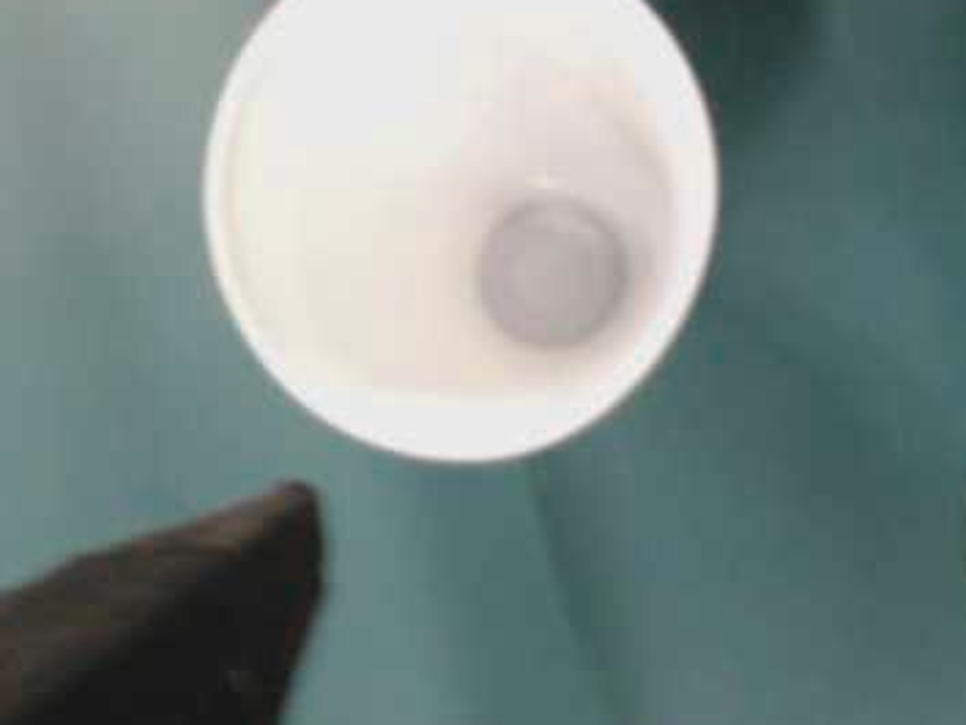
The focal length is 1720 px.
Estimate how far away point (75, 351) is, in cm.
34.4
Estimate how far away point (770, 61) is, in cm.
33.3
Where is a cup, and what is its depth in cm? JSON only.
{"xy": [463, 192], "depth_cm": 32.1}
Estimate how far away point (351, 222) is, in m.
0.296
